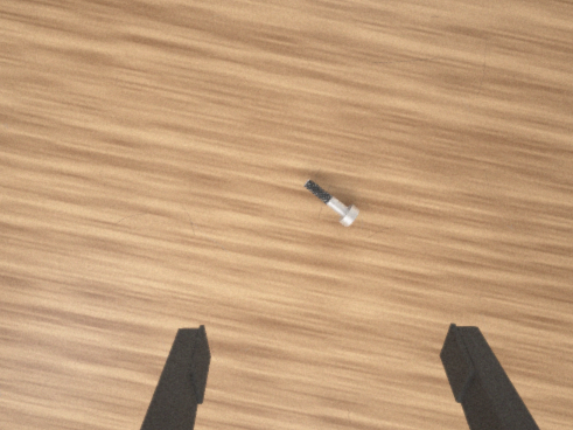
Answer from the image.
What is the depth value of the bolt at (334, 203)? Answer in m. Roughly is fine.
0.20 m
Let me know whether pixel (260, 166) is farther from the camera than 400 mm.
Nope
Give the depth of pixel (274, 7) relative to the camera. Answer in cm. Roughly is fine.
19 cm
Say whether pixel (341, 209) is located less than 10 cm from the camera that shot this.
Nope
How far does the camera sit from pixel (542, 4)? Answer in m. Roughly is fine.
0.19 m
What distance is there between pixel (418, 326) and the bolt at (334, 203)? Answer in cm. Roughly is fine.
8 cm
